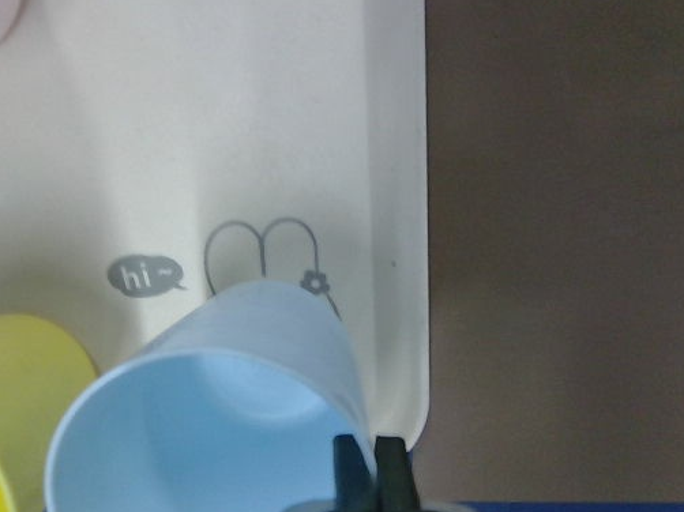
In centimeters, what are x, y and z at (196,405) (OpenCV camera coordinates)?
(-4.8, 4.9, 20.7)

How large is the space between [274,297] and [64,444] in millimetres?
78

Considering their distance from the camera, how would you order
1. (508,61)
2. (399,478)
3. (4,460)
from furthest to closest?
1. (508,61)
2. (4,460)
3. (399,478)

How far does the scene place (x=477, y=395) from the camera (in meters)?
0.244

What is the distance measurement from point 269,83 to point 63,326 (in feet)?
0.398

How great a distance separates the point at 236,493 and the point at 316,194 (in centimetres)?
10.3

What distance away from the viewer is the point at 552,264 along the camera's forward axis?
0.231m

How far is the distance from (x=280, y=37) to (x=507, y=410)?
0.532 ft

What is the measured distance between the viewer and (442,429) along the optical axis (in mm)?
248

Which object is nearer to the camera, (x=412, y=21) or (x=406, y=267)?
(x=412, y=21)

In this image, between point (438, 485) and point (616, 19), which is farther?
point (438, 485)

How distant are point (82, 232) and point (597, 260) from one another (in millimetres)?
189

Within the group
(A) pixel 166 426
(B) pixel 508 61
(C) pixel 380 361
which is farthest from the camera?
(C) pixel 380 361

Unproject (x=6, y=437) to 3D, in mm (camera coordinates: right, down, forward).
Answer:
(-91, 49, 170)

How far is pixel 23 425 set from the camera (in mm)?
180

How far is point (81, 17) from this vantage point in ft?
0.699

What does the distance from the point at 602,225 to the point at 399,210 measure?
0.073m

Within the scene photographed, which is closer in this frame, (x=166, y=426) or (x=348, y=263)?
(x=166, y=426)

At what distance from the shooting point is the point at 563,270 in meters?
0.231

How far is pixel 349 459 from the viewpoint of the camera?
14.4 cm

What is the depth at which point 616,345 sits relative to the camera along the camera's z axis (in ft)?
0.779

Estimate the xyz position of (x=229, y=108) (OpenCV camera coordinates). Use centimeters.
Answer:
(-3.9, -5.2, 21.9)

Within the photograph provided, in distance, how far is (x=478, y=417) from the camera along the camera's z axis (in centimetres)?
24.6
